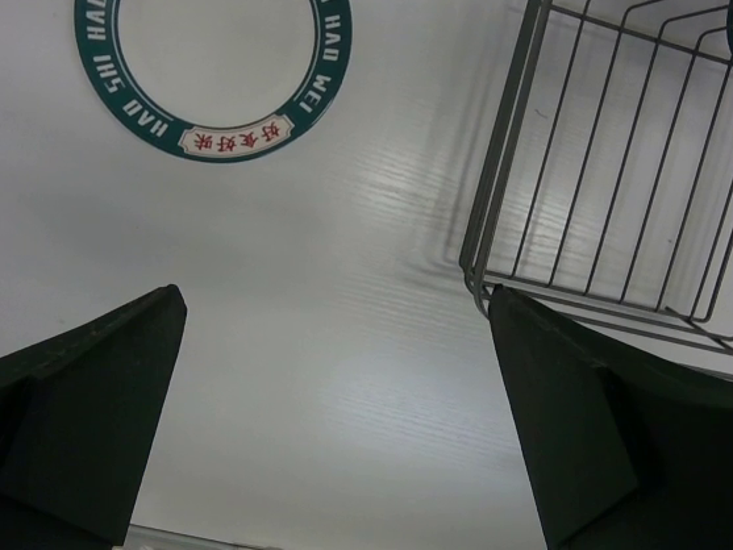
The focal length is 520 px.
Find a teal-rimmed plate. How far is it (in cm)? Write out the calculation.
Location: (213, 37)
Edge pixels: (76, 40), (350, 40)
Span in pixels = 350 − 76 = 274 px
Actual span ≈ 18.2 cm
Distance = focal length × actual span / span in pixels = 520 × 18.2 / 274 = 34.5 cm
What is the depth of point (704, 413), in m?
0.06
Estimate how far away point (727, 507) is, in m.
0.06
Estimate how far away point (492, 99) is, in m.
0.38
